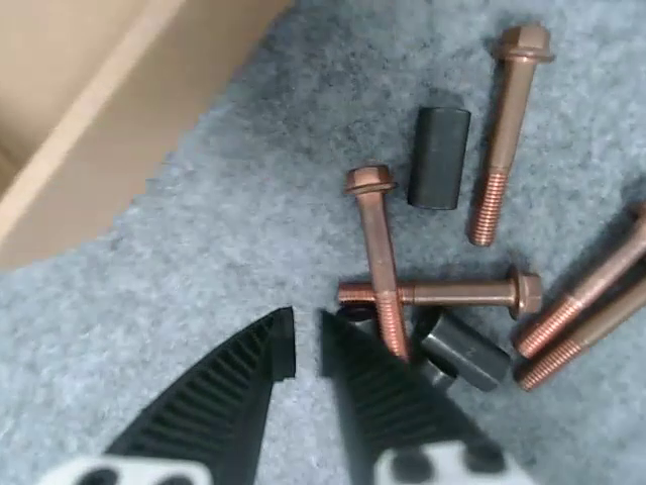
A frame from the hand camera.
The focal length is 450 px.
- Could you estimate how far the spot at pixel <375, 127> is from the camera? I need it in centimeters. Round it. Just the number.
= 17
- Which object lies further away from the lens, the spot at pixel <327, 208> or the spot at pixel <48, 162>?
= spot at pixel <327, 208>
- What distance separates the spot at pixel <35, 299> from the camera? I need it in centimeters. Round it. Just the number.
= 20
